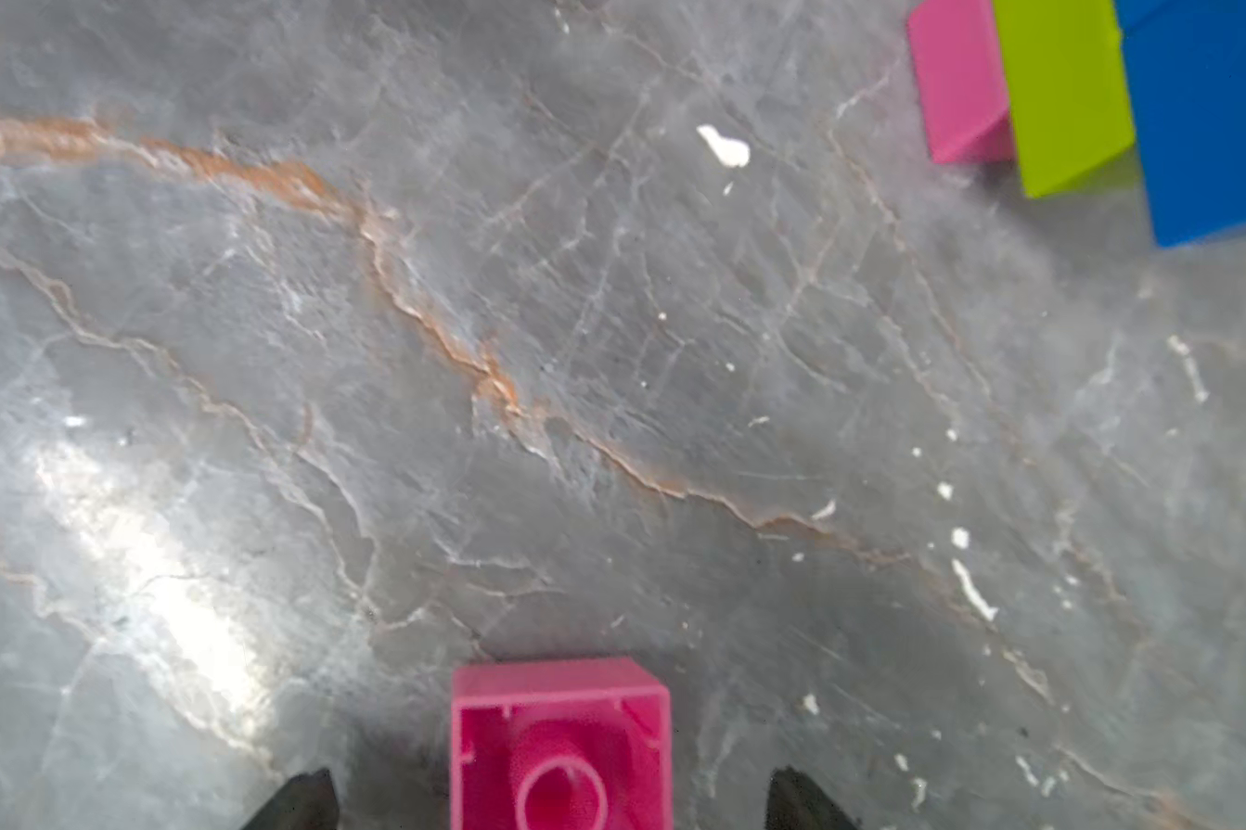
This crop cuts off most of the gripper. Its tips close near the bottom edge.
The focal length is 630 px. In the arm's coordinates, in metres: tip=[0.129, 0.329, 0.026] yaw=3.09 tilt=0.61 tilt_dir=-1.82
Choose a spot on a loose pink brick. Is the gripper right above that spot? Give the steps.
Loose pink brick: pixel (563, 807)
Where the gripper would land: (557, 805)
Gap right in the picture ≈ 0.001 m
Gap up in the picture ≈ 0.000 m
Picture right, in the arm's axes = (cos(yaw), sin(yaw)) = (cos(3.09), sin(3.09)) = (-0.999, 0.052)
Picture up, in the arm's axes = (-sin(yaw), cos(yaw)) = (-0.052, -0.999)
Move = gap right * picture right + gap up * picture up = 0.001 * (-0.999, 0.052) + 0.000 * (-0.052, -0.999) = (-0.001, 0.000) m
Goal = tip + move = (0.129, 0.329) + (-0.001, 0.000) = (0.128, 0.329) m
Length of the move = sqrt((-0.001)^2 + 0.000^2) = 0.001 m
Lined up (within 0.02 m)? 0.001 < 0.02, so yes
